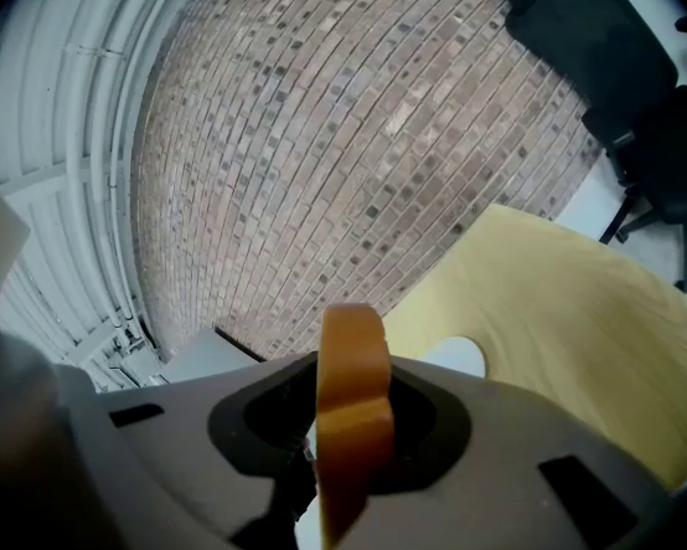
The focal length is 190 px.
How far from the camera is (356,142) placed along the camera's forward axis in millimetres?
580

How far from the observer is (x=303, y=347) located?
121.7 cm

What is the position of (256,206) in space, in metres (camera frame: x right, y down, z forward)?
(-0.400, -0.310, 0.779)

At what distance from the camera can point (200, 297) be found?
123.2 cm

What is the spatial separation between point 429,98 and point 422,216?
16.89 inches

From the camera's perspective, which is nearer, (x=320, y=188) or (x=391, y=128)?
(x=391, y=128)

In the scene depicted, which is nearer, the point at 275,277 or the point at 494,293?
the point at 494,293

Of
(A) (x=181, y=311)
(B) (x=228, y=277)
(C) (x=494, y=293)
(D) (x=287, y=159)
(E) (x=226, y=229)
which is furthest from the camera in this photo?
(A) (x=181, y=311)

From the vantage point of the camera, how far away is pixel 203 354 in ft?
3.74

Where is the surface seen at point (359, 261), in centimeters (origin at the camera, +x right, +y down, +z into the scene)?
(6.8, -6.0, 81.6)

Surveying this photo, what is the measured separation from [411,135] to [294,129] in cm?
43.1

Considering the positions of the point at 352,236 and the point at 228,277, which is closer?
the point at 352,236

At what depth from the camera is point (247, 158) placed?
2.206ft

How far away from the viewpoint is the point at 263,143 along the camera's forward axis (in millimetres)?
631

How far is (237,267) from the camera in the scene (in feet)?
3.23

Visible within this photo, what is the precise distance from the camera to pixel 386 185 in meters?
0.64

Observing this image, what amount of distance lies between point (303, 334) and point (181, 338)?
1.82m

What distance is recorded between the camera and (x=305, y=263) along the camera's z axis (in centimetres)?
87.7

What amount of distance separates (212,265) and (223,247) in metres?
0.19

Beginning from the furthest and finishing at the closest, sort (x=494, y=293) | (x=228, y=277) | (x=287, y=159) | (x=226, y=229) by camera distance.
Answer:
(x=228, y=277)
(x=226, y=229)
(x=287, y=159)
(x=494, y=293)

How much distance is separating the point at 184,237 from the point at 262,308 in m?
0.69

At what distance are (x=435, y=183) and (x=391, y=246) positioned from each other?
299 mm

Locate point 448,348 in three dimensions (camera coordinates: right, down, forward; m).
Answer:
(0.205, 0.145, 0.332)
